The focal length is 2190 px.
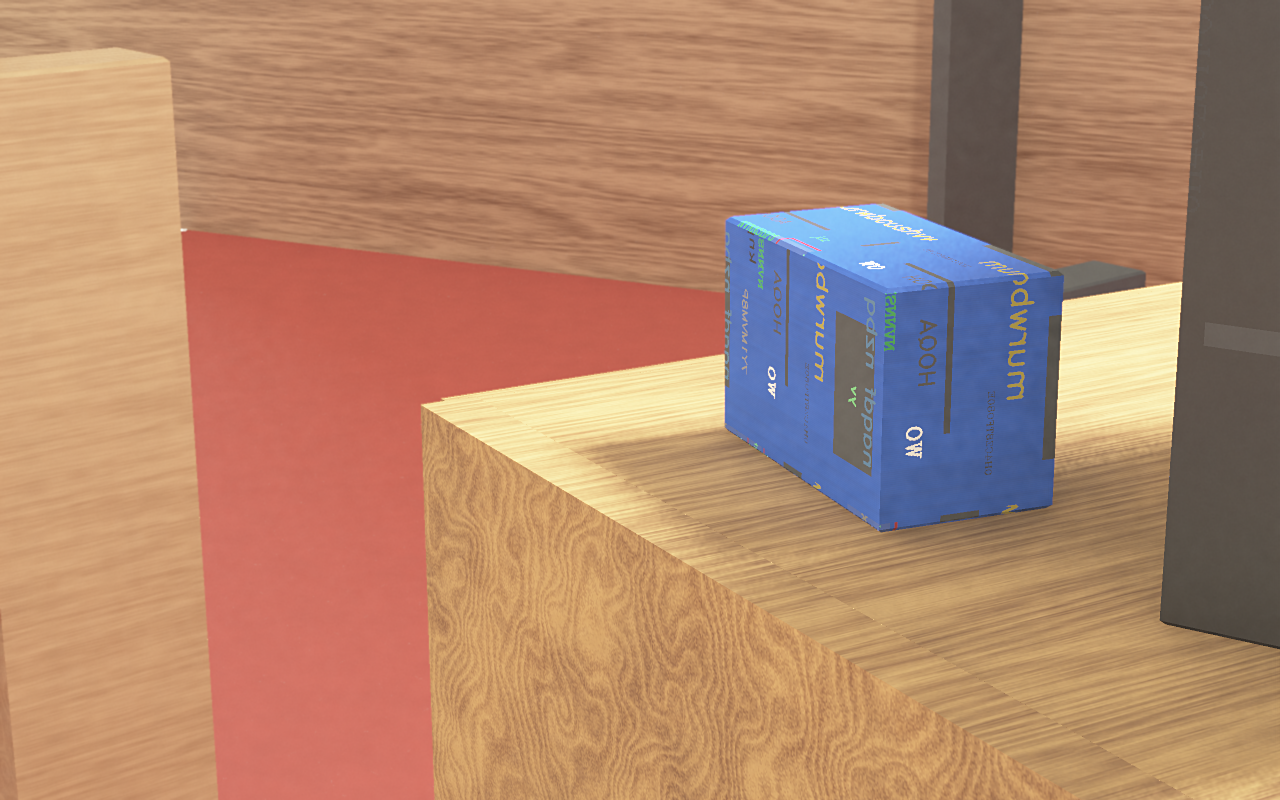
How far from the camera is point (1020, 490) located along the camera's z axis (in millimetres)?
409

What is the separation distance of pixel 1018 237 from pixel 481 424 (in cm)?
404.5

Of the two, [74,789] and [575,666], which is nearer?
[575,666]

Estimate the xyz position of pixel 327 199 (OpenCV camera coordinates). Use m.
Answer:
(-0.744, -0.477, 5.202)

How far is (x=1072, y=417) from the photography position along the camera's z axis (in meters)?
0.469

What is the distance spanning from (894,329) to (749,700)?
71 mm

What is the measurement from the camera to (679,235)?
4780mm

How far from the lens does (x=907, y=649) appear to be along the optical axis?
13.66 inches

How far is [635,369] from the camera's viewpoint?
0.508 meters

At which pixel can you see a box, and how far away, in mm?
[893,363], 391 mm

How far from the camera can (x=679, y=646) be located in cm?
39.1

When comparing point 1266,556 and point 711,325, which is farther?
point 711,325

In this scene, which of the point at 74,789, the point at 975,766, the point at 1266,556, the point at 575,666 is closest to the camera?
the point at 975,766

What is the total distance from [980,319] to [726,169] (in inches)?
170.04

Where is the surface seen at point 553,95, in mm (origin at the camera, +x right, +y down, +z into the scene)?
(-192, -674, 4840)

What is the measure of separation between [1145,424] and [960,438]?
0.080m

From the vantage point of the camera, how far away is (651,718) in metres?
0.405

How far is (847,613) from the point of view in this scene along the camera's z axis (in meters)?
0.362
